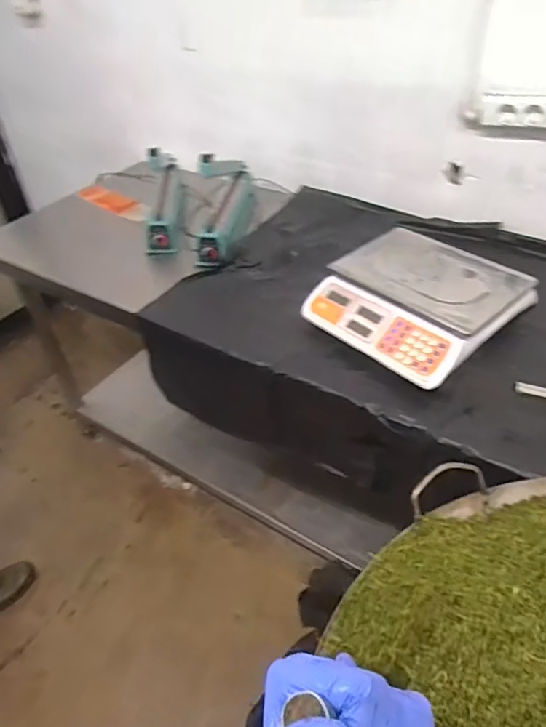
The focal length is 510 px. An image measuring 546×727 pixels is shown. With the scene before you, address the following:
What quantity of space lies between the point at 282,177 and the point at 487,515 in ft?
3.87

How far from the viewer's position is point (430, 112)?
1.25 m

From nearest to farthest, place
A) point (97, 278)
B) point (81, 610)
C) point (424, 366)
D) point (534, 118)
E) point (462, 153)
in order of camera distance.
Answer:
point (424, 366)
point (534, 118)
point (462, 153)
point (81, 610)
point (97, 278)

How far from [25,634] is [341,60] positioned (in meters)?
1.77

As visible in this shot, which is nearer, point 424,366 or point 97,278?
point 424,366

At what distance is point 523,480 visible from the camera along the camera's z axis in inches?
28.62

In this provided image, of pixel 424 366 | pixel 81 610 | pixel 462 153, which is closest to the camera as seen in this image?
pixel 424 366

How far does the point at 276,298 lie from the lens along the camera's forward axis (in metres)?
1.10

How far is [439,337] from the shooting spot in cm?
89.4

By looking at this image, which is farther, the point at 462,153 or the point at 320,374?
the point at 462,153

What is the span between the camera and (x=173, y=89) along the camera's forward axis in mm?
1670

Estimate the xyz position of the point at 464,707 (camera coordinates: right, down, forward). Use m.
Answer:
(0.166, 0.299, 0.445)

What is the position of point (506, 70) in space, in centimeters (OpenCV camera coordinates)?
(50.3, -63.2, 110.6)

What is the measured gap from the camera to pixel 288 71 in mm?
1409

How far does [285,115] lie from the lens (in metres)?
1.47

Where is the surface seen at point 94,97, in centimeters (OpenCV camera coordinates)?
(-67.9, -101.4, 195.1)

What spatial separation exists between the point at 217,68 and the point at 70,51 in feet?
2.41

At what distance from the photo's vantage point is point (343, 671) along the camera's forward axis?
0.855ft

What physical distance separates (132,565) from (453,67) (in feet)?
5.36

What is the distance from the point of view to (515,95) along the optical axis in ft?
3.57

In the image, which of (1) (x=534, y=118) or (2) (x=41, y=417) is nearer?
(1) (x=534, y=118)

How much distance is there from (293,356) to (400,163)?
0.70 metres

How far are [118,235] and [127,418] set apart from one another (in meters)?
0.65
